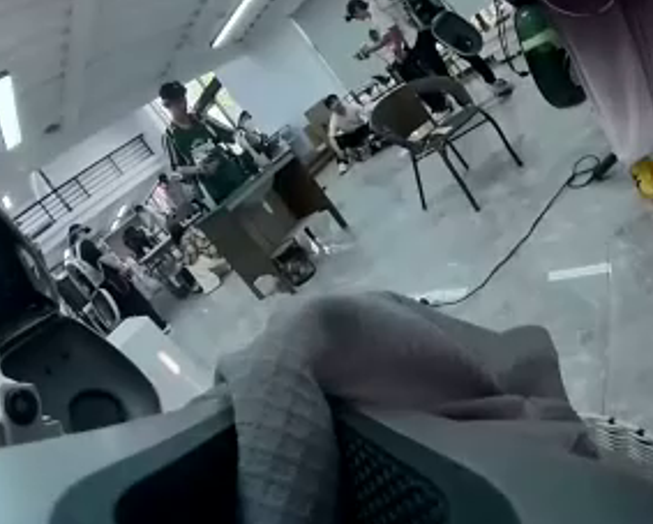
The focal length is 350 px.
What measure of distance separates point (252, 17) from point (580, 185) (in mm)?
4610

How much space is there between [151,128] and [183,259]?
1959mm

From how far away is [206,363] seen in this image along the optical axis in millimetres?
2187

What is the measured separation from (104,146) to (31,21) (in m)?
2.399

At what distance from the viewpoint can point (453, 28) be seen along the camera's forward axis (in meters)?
2.416

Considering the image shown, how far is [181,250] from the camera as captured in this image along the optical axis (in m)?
3.825

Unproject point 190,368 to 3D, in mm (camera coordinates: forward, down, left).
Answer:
(1753, 582, 720)

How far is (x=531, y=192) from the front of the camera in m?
1.418

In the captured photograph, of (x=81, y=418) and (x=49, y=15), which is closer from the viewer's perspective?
(x=81, y=418)

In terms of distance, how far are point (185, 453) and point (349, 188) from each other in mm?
3578

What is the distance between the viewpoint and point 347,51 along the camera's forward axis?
14.153 ft

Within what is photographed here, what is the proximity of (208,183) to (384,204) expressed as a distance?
128.1 centimetres

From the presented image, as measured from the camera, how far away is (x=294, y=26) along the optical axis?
4.063 meters

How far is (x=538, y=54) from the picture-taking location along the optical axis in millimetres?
872

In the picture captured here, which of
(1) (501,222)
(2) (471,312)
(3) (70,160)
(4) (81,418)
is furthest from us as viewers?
(3) (70,160)

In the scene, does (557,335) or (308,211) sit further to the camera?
(308,211)

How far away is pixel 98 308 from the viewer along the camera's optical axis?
324.8cm

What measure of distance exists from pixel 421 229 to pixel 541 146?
0.799 meters

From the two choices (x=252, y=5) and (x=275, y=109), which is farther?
(x=275, y=109)

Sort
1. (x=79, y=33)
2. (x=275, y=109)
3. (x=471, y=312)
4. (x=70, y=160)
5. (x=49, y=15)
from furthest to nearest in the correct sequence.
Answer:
(x=275, y=109) > (x=70, y=160) > (x=79, y=33) > (x=49, y=15) > (x=471, y=312)

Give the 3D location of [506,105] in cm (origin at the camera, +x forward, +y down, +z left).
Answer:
(250.7, -124.4, -149.3)

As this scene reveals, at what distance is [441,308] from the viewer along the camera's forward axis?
4.130 ft

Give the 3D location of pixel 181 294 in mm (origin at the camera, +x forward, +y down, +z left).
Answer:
(4171, 435, 1833)
